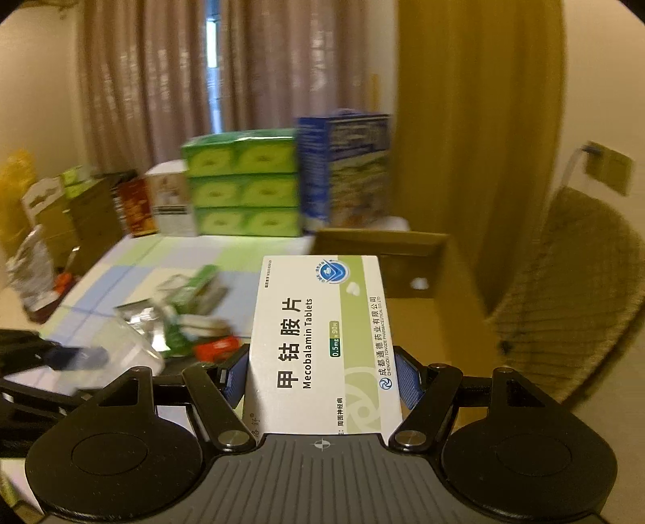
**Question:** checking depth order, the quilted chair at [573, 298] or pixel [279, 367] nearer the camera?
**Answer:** pixel [279, 367]

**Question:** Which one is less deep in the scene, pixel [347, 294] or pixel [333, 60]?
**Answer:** pixel [347, 294]

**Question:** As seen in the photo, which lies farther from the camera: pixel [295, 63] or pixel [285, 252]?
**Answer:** pixel [295, 63]

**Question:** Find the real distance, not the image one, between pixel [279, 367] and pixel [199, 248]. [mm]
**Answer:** 628

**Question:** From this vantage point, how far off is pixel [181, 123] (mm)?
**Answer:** 1392

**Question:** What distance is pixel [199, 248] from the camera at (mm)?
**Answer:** 678

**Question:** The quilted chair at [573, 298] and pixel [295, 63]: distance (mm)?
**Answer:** 1480

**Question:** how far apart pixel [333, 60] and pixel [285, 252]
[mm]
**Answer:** 1130

